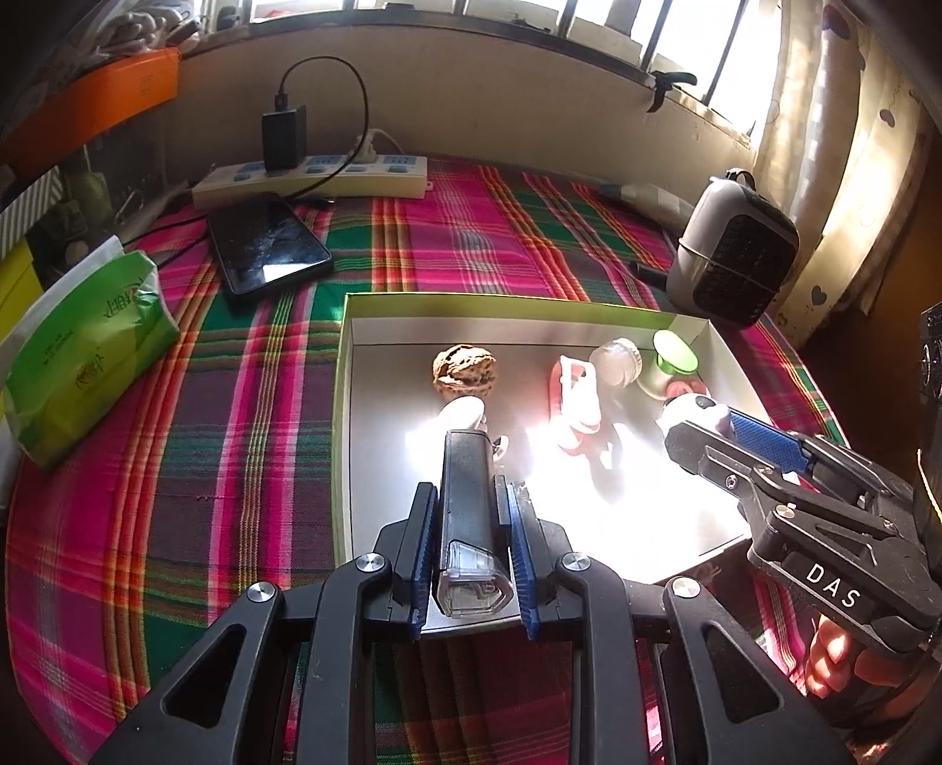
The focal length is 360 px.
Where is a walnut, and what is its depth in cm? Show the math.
Position in the image: (463, 370)
Edge pixels: (432, 375), (495, 368)
Size in pixels = √((495 − 432)² + (375 − 368)²) = 63 px
Actual size ≈ 2.9 cm
Depth = focal length × actual size ÷ size in pixels = 360 × 2.9 ÷ 63 = 16.6 cm
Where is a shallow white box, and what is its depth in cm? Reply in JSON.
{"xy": [626, 505], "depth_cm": 16.1}
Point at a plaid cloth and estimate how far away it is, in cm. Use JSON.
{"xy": [198, 492], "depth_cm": 12.5}
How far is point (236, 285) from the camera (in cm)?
19.0
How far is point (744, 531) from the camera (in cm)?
16.1
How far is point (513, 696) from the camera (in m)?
0.104
